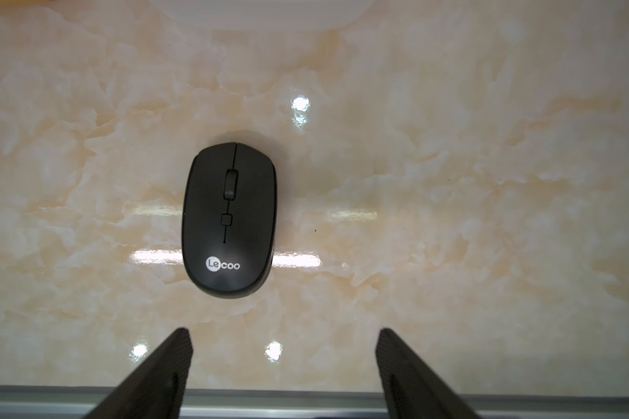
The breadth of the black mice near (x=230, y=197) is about 6 centimetres.
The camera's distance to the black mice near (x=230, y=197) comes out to 14 centimetres.
